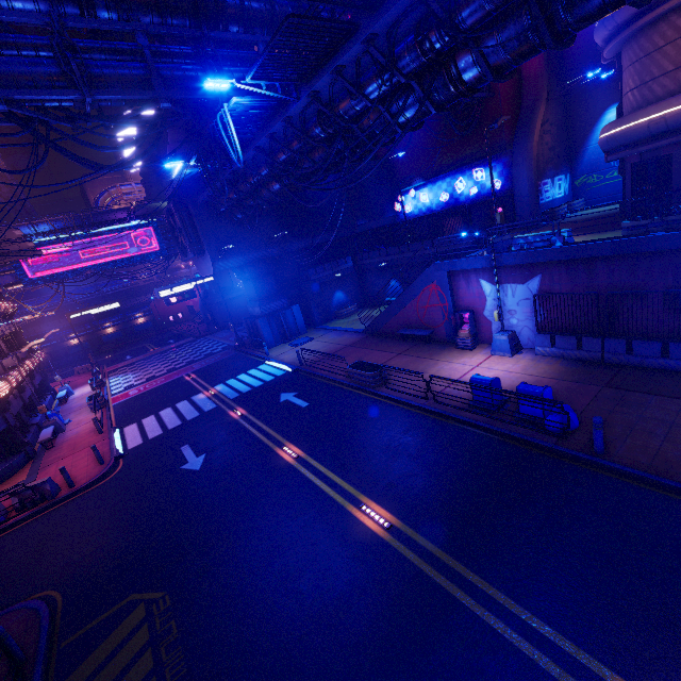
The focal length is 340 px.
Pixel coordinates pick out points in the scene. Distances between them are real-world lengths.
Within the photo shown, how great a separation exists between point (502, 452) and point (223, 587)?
28.4 feet

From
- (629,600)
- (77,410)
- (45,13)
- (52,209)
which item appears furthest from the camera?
(52,209)

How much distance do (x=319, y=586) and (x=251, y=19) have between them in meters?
21.4

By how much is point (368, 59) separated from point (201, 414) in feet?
60.1

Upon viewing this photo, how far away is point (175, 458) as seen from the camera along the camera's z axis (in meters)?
15.7

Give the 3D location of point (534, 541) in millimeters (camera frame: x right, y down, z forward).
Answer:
(4373, 4517, 7668)

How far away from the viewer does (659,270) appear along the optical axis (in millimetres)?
11625

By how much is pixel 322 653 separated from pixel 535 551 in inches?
193

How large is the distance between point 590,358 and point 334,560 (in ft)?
40.9

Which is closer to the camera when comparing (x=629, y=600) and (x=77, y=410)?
(x=629, y=600)

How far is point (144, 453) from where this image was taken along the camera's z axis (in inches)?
667

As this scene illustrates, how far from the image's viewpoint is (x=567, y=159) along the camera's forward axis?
1091 inches

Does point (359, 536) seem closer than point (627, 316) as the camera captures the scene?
Yes

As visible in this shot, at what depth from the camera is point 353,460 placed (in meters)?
12.1

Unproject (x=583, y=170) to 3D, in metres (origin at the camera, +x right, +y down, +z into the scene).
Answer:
(19.66, -13.72, 27.53)

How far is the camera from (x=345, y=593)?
768cm

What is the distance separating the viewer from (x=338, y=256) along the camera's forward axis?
115 ft

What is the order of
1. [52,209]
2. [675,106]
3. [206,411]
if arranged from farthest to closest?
[52,209], [206,411], [675,106]

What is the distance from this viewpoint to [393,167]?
34688 mm

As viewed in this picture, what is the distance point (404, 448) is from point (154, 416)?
16.9 metres

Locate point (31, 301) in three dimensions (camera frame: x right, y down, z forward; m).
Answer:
(-47.18, -5.93, 51.97)

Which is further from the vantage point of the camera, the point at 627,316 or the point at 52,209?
the point at 52,209

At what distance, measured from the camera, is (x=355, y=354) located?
862 inches
